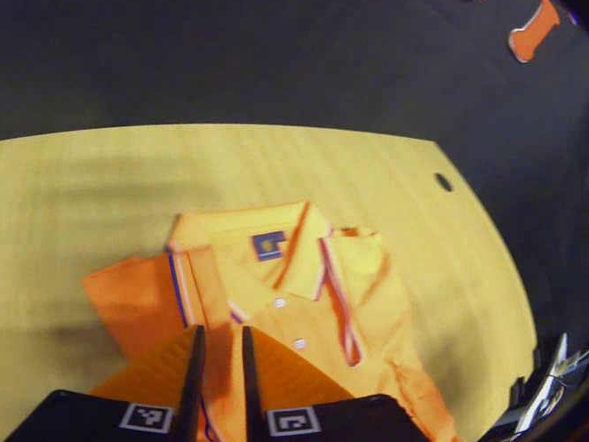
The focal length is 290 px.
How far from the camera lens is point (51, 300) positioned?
166 millimetres

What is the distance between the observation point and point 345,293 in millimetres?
285

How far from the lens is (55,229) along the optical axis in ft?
0.658

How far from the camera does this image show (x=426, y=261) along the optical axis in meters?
0.381

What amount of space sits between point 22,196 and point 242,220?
250 millimetres

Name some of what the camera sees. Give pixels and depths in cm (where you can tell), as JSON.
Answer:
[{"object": "sleeve", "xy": [215, 430]}, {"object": "wooden table", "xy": [13, 245], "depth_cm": 16.9}, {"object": "orange polo shirt", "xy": [297, 307], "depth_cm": 26.4}]

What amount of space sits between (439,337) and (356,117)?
41.6 cm

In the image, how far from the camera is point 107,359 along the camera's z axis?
16.4cm

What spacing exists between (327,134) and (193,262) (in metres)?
0.349

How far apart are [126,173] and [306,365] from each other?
283mm

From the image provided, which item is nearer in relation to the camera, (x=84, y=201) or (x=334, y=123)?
(x=84, y=201)

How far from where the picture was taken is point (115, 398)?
65 millimetres

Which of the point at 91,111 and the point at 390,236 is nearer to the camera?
the point at 91,111

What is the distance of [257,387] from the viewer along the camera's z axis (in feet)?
0.306

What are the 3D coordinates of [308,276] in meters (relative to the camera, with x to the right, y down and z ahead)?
(0.016, 0.063, 0.284)

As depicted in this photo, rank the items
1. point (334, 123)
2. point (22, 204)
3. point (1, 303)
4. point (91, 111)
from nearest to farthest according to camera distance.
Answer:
1. point (1, 303)
2. point (22, 204)
3. point (91, 111)
4. point (334, 123)

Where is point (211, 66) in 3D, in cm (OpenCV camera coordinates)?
(-8.3, -20.0, 26.8)

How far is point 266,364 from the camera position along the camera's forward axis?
0.374 feet
